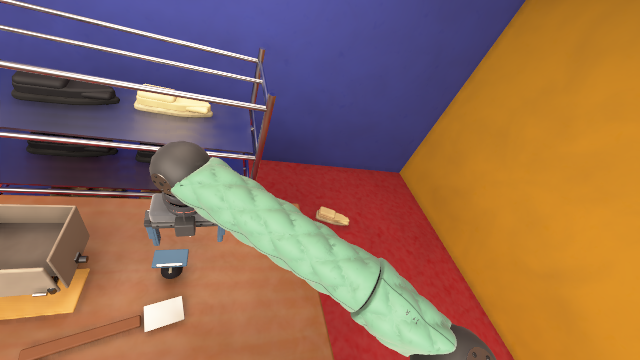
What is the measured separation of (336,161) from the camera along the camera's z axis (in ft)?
8.346

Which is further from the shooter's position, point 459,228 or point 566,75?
point 459,228

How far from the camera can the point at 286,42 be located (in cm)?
165.1

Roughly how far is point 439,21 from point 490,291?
1.967 metres

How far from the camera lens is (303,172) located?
2.374 metres

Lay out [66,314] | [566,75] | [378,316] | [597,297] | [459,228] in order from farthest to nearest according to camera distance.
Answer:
[459,228] → [566,75] → [597,297] → [66,314] → [378,316]

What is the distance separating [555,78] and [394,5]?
1.112m

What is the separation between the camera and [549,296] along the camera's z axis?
1583 mm

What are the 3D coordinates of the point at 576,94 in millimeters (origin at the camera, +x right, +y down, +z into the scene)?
(1514, -505, 1526)

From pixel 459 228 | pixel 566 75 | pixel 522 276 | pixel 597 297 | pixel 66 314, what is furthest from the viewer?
pixel 459 228

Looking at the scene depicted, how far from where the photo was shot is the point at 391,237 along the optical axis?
2160 mm

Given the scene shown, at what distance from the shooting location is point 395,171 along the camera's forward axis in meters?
2.877

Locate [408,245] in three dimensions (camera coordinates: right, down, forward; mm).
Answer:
(739, 547, 2159)

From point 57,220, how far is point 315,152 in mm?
1931

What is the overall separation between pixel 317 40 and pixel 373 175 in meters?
1.456

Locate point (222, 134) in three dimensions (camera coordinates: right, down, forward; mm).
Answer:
(-403, -188, 1069)

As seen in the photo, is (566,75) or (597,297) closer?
(597,297)

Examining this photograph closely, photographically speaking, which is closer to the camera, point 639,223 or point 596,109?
point 639,223

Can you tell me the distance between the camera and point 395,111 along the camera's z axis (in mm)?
2262

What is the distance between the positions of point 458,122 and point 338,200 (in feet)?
4.084

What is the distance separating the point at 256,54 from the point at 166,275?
1455 mm

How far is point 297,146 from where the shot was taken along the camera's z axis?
2291 mm

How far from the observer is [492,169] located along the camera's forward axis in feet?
6.405
